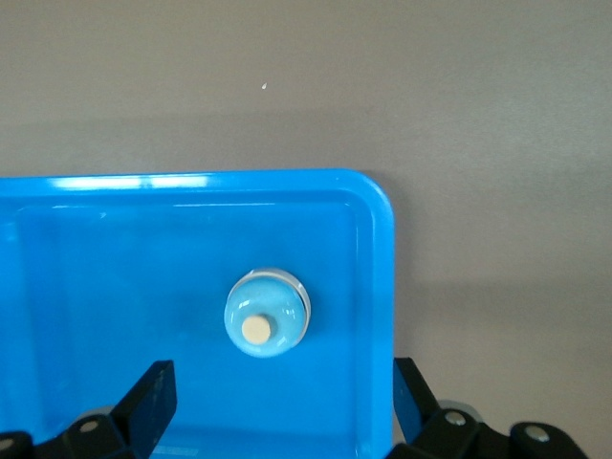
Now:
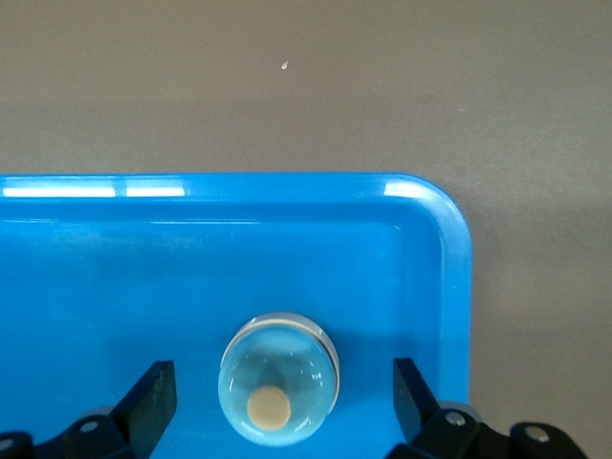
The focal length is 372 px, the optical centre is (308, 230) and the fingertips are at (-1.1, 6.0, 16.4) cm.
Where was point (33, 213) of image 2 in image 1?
[89, 201]
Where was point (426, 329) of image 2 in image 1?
[364, 281]
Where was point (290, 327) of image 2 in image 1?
[273, 278]
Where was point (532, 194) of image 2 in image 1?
[449, 178]
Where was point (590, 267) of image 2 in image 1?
[492, 231]
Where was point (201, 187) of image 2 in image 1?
[207, 181]
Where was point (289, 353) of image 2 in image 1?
[271, 295]
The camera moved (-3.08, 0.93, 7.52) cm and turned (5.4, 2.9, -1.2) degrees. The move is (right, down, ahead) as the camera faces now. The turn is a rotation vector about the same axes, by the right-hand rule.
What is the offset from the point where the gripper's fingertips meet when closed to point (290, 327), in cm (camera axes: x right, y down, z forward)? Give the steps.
Match in image 1: (273, 278)
Lens distortion: small
With the camera's turn undone = (273, 278) rotated by (-5.4, -2.9, 1.2) degrees = (252, 314)
Shift in x = 252 - 290 = -38 px
Pixels from centre = 252 - 308 = -56 px
Depth = (focal length * move right - pixels from centre * move ahead) / shift = (372 * (-3.08) - (-56) * 7.52) / (-38) = (-1145.76 - (-421.12)) / (-38) = -724.64 / (-38) = 19.1 cm
Right of the camera = (x - centre x) * depth / focal length = (290 - 308) * 19.1 / 372 = -0.9 cm
Down from the camera = (y - centre y) * depth / focal length = (327 - 230) * 19.1 / 372 = 5.0 cm
From the fingertips = (right, down, depth) - fingertips = (-0.9, 5.0, 19.1) - (-1.1, 6.0, 16.4) = (0.2, -1.0, 2.7) cm
Would closing now pinch that exact spot? no
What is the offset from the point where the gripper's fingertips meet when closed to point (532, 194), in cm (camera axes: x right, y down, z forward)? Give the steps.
Match in image 1: (449, 178)
Lens distortion: small
With the camera's turn undone = (449, 178) rotated by (-5.4, -2.9, 1.2) degrees = (427, 217)
Shift in x = 427 - 532 = -105 px
Pixels from centre = 427 - 308 = 119 px
Depth = (focal length * move right - pixels from centre * move ahead) / shift = (372 * (-3.08) - 119 * 7.52) / (-105) = (-1145.76 - 894.88) / (-105) = -2040.64 / (-105) = 19.4 cm
Right of the camera = (x - centre x) * depth / focal length = (532 - 308) * 19.4 / 372 = 11.7 cm
Down from the camera = (y - centre y) * depth / focal length = (194 - 230) * 19.4 / 372 = -1.9 cm
From the fingertips = (right, down, depth) - fingertips = (11.7, -1.9, 19.4) - (-1.1, 6.0, 16.4) = (12.8, -7.9, 3.0) cm
Would closing now pinch that exact spot? no
